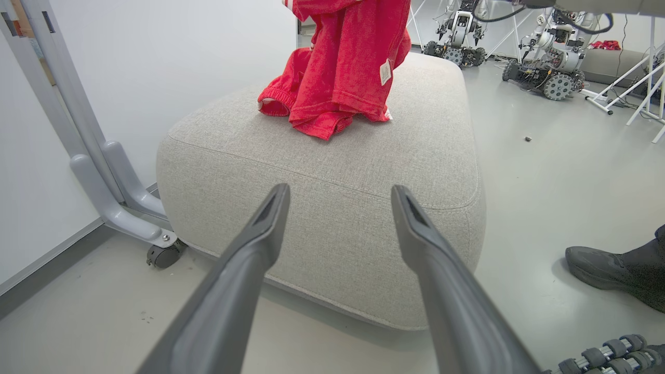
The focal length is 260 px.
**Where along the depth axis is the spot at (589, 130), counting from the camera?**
Looks like 150.4 cm.

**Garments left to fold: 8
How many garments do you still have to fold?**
I still have 8 garments to fold.

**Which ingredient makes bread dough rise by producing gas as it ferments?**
Yeast.

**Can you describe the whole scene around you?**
In front of my gripper is a rounded, light grey upholstered seat with a red cloth item on top. White panels on a wheeled grey frame stand to the left, and a dark shoe is visible on the right. Wheeled robots stand on the pale floor in the background.

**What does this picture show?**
A gripper's two grey fingers point toward a light grey upholstered seat with red fabric on it, in a room with other robots in the background.

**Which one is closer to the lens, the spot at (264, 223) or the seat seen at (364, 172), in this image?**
The spot at (264, 223).

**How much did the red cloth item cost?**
I can't tell its price from the photo.

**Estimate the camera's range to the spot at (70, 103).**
That's 48.0 cm.

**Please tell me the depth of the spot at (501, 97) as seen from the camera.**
It's about 191.2 cm away.

